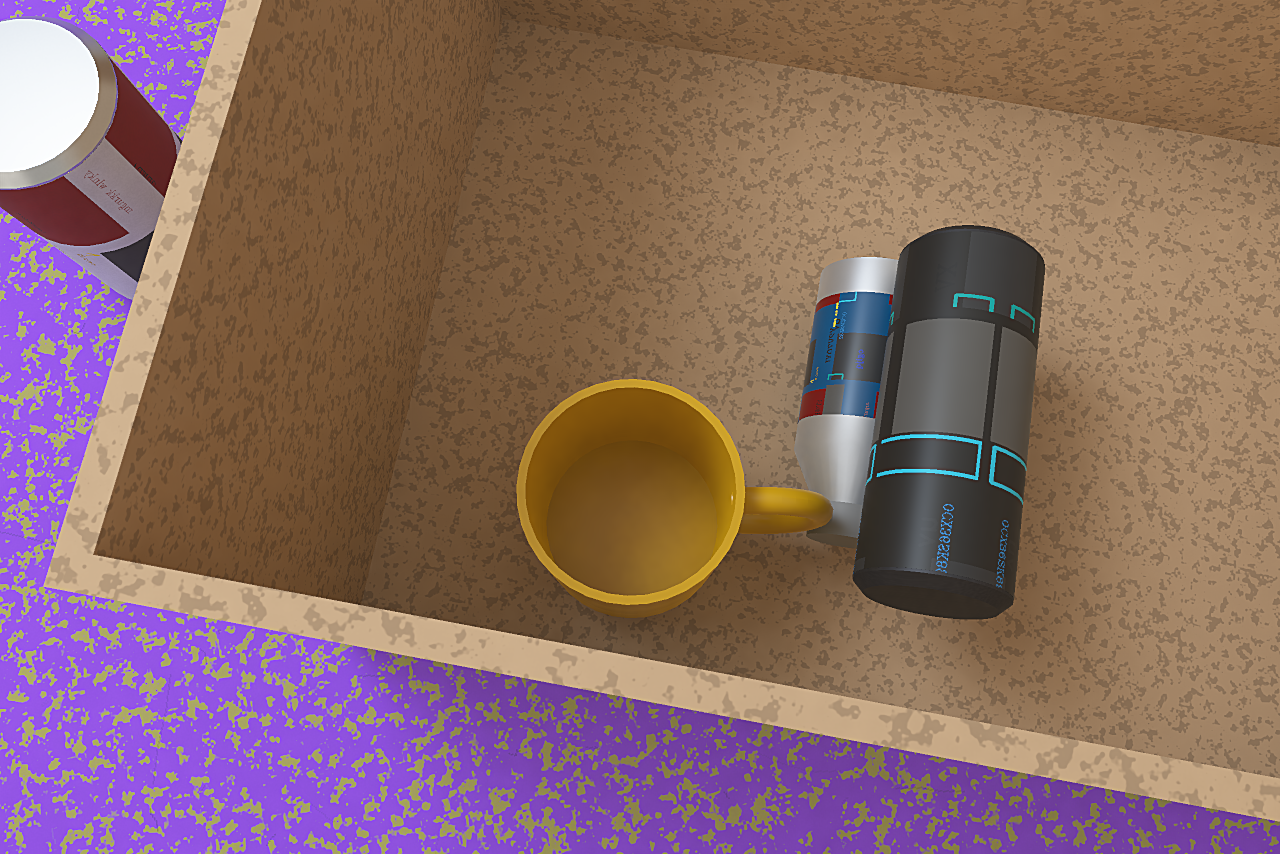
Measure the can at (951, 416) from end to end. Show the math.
True size ≈ 13.8 cm
Edges: (930, 615), (973, 225)
Size in pixels = √((973 − 930)² + (615 − 225)²) = 392 px
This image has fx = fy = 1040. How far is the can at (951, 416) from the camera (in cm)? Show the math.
Distance from the camera = focal length × true size / size in pixels = 1040 × 13.8 / 392 = 36.6 cm
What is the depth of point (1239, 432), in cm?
45.0
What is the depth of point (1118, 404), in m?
0.45
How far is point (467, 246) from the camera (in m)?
0.47
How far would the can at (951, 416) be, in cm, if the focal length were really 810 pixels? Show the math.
Distance from the camera = focal length × true size / size in pixels = 810 × 13.8 / 392 = 28.5 cm
